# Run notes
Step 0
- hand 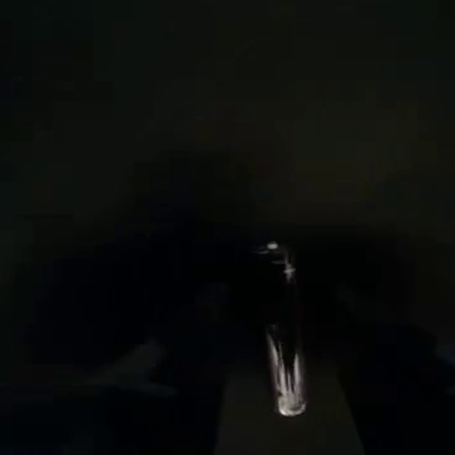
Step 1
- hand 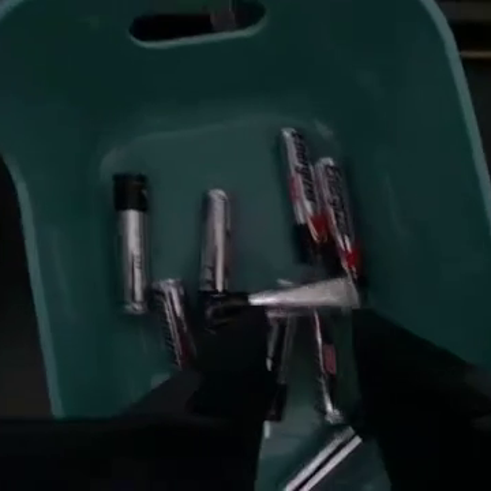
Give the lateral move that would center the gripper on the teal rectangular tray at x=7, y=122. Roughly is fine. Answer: Should be 7 cm to the left.
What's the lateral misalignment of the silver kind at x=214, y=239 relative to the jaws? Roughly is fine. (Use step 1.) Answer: My estimate is 3 cm to the left.
